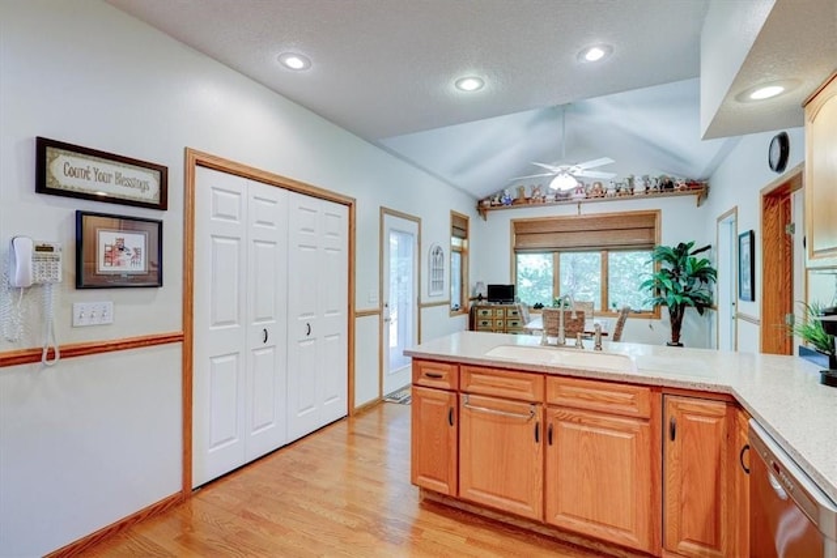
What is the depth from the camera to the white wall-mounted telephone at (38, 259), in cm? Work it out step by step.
Edges: (8, 262), (61, 262)
True size parallel to the image plane: about 22.5 cm
Size in the image = 61 - 8 = 53 px
Focal length: about 400 px
Depth = focal length * true size / size in the image = 400 * 22.5 / 53 = 169.8 cm
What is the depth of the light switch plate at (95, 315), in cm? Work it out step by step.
Edges: (72, 315), (114, 313)
True size parallel to the image plane: about 20.6 cm
Size in the image = sqrt((114 - 72)^2 + (315 - 313)^2) = 42 px
Depth = focal length * true size / size in the image = 400 * 20.6 / 42 = 196.2 cm
